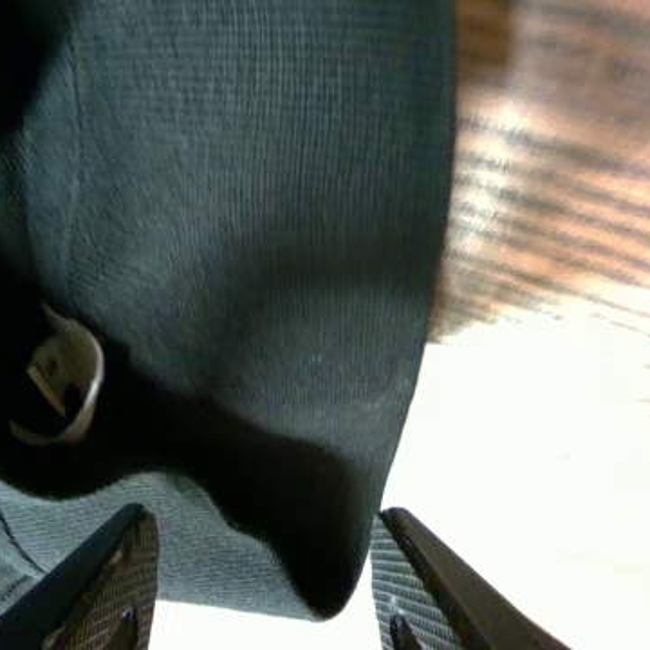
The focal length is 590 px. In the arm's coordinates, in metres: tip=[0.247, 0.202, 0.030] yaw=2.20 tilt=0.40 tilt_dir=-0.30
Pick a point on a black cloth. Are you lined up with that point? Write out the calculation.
Black cloth: pixel (156, 165)
Going straight down, the gripper lands at: (311, 408)
Offset right in the picture ≈ -0.030 m
Offset up in the picture ≈ 0.048 m
Picture right, in the arm's axes = (cos(yaw), sin(yaw)) = (cos(2.20), sin(2.20)) = (-0.589, 0.808)
Picture up, in the arm's axes = (-sin(yaw), cos(yaw)) = (-0.808, -0.589)
Move = offset right × picture right + offset up × picture up = -0.030 × (-0.589, 0.808) + 0.048 × (-0.808, -0.589) = (-0.021, -0.053) m
Goal = tip + move = (0.247, 0.202) + (-0.021, -0.053) = (0.226, 0.149) m
Length of the move = √((-0.021)² + (-0.053)²) = 0.057 m
Lined up (within 0.02 m)? 0.057 ≥ 0.02, so no
